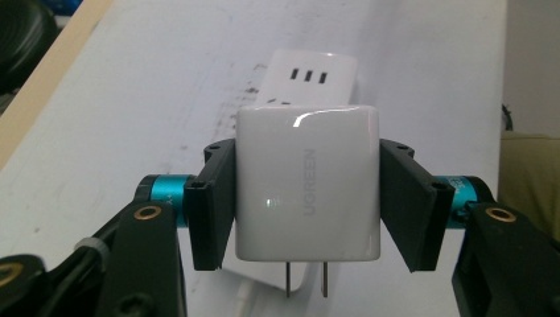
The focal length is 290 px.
**Which is closer to the camera if you compare the point at 359,98 and the white charger at 307,181?**
The white charger at 307,181

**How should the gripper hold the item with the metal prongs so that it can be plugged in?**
Grip it firmly by its flat sides and keep the prongs clear and straight.

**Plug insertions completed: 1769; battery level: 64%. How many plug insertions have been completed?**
1769 insertions

**Give me the range from the camera to the point at 62,114.**
13.8 inches

**What's the camera depth reading for the point at 437,93?**
10.8 inches

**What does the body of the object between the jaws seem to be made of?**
Glossy hard plastic

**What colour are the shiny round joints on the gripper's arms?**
They are a bright teal blue.

